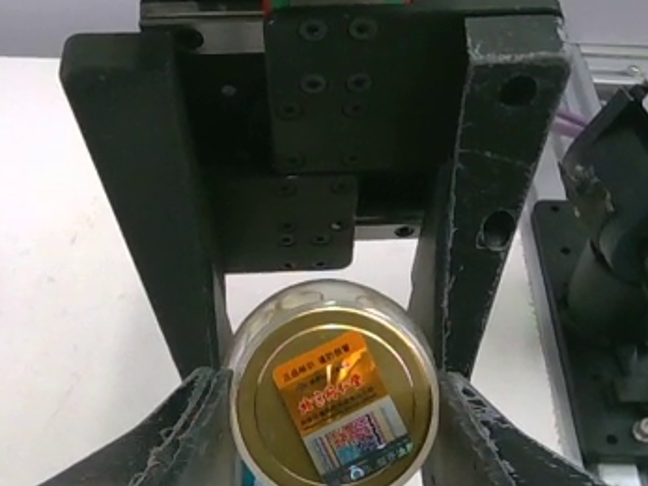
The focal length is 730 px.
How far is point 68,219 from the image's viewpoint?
1.647 ft

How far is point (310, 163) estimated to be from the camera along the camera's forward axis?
0.588 feet

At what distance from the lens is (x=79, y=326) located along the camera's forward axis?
44.2cm

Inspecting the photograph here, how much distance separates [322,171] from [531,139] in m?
0.05

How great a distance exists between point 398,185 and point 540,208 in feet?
1.10

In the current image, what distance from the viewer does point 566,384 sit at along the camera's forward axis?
42.0cm

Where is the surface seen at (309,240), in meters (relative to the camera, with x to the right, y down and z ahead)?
(-0.004, -0.001, 0.208)

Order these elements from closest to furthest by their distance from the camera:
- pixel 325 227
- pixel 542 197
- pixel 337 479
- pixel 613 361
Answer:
pixel 337 479
pixel 325 227
pixel 613 361
pixel 542 197

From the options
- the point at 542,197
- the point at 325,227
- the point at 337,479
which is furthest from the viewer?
the point at 542,197

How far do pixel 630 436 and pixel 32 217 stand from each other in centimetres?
40.2

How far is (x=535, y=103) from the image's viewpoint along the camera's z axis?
5.87 inches

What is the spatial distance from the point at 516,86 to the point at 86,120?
84 millimetres

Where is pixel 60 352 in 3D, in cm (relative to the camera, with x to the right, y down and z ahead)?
(-15.5, 6.5, 42.9)

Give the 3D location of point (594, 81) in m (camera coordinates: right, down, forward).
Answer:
(0.232, -0.138, 0.634)

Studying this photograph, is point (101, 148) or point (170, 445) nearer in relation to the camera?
point (170, 445)

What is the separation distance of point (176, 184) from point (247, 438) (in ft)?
0.18

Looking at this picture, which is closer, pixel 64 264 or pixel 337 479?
pixel 337 479

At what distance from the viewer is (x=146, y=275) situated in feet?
0.54

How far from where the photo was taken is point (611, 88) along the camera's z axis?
62.5cm

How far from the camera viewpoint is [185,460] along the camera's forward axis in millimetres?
96

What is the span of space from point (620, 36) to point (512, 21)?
0.58 meters

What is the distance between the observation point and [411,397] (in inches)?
5.31
